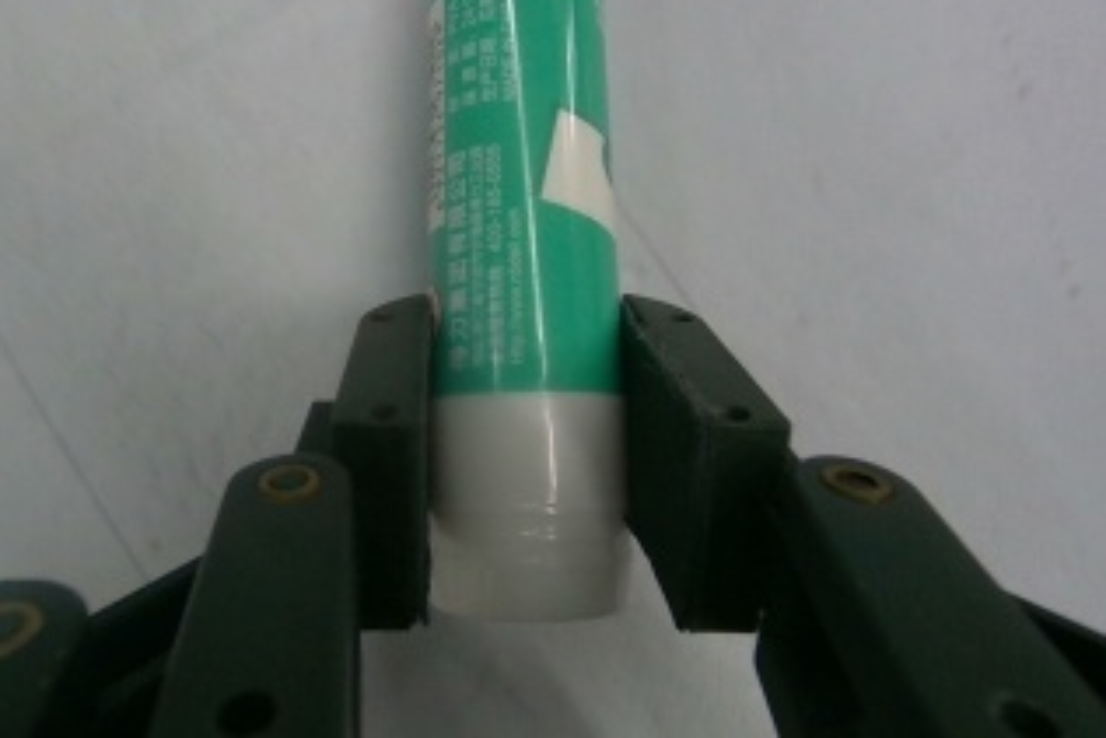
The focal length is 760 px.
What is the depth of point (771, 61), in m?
0.128
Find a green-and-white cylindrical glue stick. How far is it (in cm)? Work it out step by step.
Position in the image: (526, 403)
Opposite edges: (436, 259), (614, 257)
Apparent size = sqrt((614 - 436)^2 + (259 - 257)^2) = 178 px
True size: about 2.0 cm
Distance = focal length * true size / apparent size = 760 * 2.0 / 178 = 8.5 cm
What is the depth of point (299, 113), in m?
0.123
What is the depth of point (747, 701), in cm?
12.2
